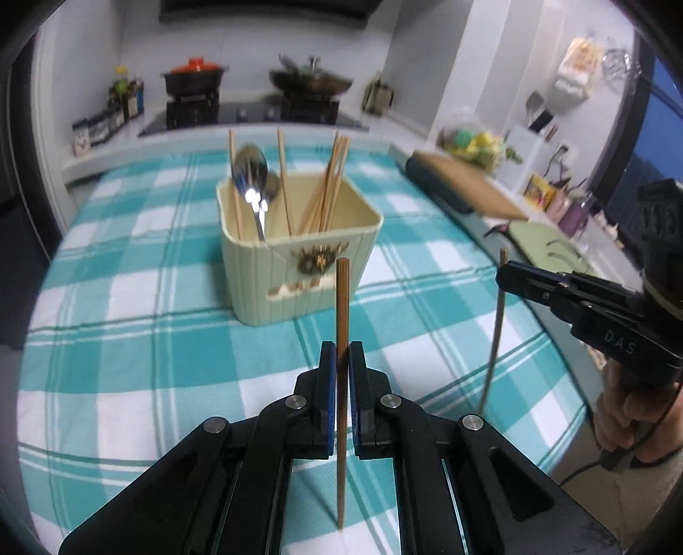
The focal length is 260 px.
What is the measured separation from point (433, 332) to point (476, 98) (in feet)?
3.317

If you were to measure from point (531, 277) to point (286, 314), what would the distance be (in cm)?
24.9

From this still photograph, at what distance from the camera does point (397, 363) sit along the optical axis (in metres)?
0.301

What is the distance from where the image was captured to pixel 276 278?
0.812ft

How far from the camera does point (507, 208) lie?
0.550 m

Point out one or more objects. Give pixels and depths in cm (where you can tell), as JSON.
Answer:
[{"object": "cream utensil holder", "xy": [298, 265], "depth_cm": 24.6}, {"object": "wooden chopstick", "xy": [342, 307]}, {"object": "teal-and-white checked tablecloth", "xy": [129, 299], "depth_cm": 26.9}]

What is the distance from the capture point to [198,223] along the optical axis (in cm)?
39.6

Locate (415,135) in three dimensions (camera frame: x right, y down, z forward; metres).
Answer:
(0.317, -0.607, 0.932)

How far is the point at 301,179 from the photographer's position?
31.2 cm

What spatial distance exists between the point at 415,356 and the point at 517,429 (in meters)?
0.188

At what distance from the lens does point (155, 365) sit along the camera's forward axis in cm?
22.8

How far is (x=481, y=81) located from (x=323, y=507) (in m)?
1.279

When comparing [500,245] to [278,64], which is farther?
[278,64]

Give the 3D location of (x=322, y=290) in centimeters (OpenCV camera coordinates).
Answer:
(-1.8, 0.9, 29.5)

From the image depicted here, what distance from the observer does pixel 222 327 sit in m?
0.283

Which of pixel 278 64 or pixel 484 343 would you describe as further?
pixel 278 64

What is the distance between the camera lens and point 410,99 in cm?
90.8

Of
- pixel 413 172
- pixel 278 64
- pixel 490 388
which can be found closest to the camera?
pixel 490 388
